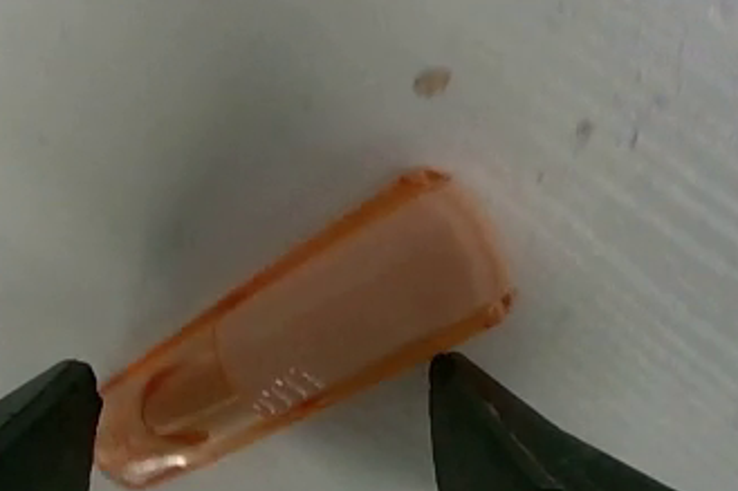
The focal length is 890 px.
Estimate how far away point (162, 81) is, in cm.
15.1
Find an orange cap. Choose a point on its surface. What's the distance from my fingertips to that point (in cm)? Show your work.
Where the fingertips would meet: pixel (262, 376), depth: about 14.9 cm
Orange cap: pixel (402, 279), depth: about 14.0 cm
Forward = object depth - fingertip depth = 14.0 - 14.9 = -0.9 cm
Right of the fingertips: about 2.2 cm
Down from the fingertips: about -1.7 cm
Straight-line distance = sqrt(forward^2 + right^2 + down^2) = sqrt((-0.9)^2 + 2.2^2 + (-1.7)^2) = 2.9 cm
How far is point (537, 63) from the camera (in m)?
0.133
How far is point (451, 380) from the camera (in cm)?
13.0
